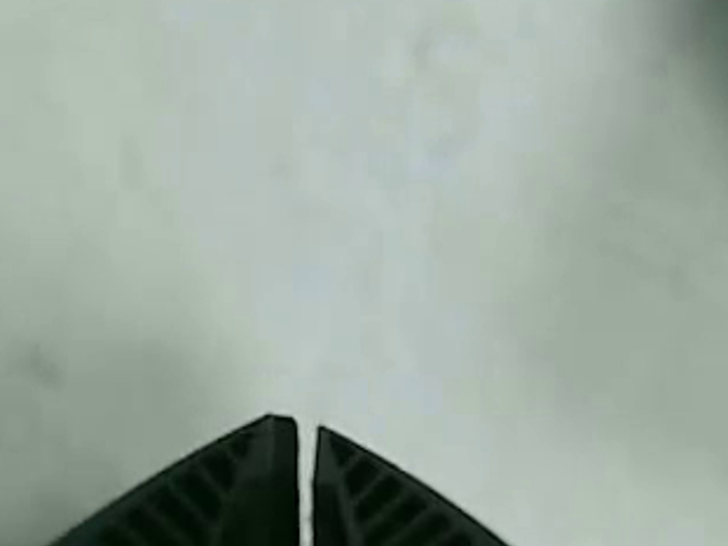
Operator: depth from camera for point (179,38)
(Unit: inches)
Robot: 6.6
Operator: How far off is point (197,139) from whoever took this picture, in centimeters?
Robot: 16.4
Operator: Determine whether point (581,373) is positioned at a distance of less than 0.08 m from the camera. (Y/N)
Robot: N
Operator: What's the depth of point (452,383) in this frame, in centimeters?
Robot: 16.2
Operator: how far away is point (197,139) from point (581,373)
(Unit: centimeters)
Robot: 7.1
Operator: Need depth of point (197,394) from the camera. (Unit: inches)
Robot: 6.0
